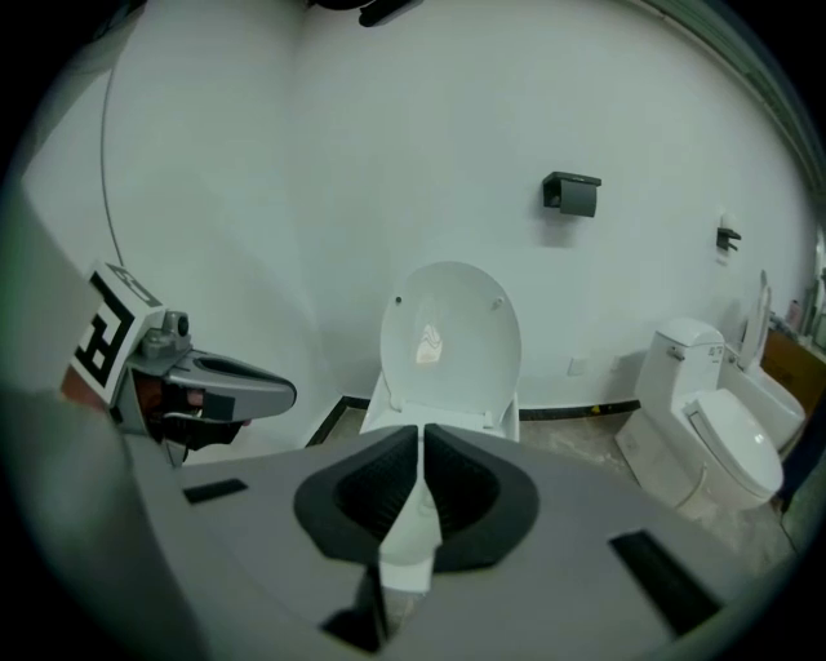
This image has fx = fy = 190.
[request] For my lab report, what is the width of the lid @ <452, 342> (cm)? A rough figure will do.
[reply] 35 cm
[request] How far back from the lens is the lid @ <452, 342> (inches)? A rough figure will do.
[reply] 19 in
